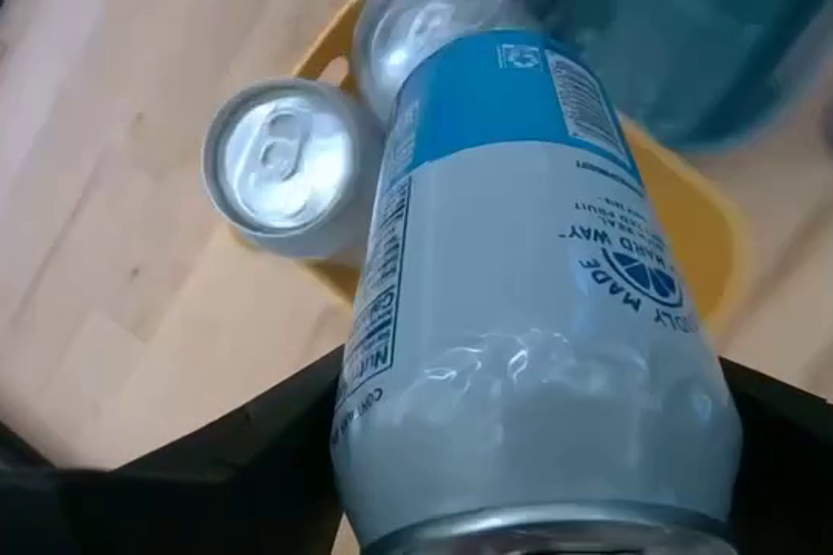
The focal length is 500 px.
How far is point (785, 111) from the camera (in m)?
0.258
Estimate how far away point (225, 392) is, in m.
0.320
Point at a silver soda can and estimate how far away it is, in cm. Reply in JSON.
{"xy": [536, 438], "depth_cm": 5.9}
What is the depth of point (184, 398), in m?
0.325
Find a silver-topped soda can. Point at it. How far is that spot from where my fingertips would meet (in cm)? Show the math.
Where the fingertips would meet: pixel (527, 369), depth: about 11.0 cm
Silver-topped soda can: pixel (293, 148), depth: about 17.4 cm
Ahead = object depth - fingertip depth = 17.4 - 11.0 = 6.4 cm
Right of the fingertips: about -7.6 cm
Down from the fingertips: about -6.6 cm
Total distance = sqrt(ahead^2 + right^2 + down^2) = sqrt(6.4^2 + (-7.6)^2 + (-6.6)^2) = 11.9 cm
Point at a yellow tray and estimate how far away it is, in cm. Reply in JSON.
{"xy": [701, 218], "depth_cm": 19.6}
